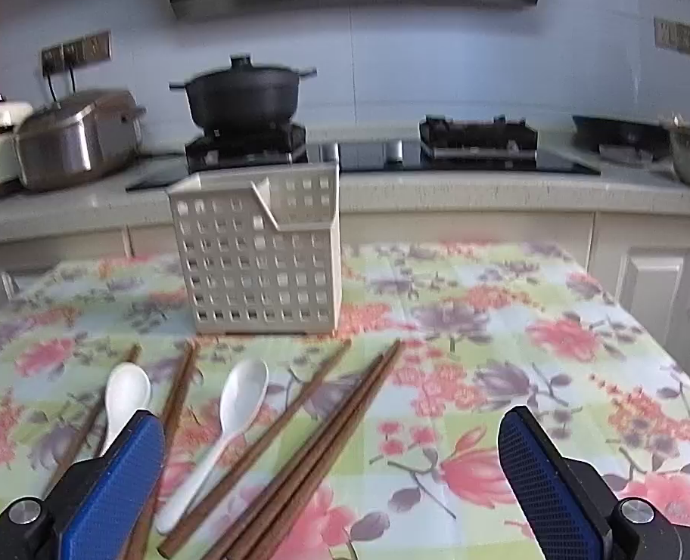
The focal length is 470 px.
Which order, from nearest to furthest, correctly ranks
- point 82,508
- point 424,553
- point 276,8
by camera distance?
point 82,508
point 424,553
point 276,8

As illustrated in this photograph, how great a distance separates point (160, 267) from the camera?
25.77 inches

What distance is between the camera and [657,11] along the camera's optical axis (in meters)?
0.975

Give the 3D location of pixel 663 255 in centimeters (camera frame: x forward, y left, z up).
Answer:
(67.7, -55.4, 4.6)

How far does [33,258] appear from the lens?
72.0 centimetres

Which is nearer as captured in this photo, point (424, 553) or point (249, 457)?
point (424, 553)

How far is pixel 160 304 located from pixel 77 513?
1.614 feet

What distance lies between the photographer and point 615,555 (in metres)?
0.062

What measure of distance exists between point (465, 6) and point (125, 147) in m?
0.926

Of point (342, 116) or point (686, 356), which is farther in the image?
point (342, 116)

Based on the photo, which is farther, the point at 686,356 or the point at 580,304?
the point at 686,356

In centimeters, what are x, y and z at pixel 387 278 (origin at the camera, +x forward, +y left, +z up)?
(56.5, -5.2, 0.2)

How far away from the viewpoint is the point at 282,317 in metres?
0.435

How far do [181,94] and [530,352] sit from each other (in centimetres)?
113.5

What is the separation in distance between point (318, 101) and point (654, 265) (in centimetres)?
88.5

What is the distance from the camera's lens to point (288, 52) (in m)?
1.108

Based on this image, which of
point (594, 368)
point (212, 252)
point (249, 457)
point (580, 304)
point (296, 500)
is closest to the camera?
point (296, 500)

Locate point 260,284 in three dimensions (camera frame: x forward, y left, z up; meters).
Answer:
(0.422, 0.077, -0.004)

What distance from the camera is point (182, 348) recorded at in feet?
1.411

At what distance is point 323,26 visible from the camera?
1.079 m

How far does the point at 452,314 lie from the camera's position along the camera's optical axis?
18.54 inches

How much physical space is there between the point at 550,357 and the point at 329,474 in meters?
0.225

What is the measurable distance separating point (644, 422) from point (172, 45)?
1.305 meters
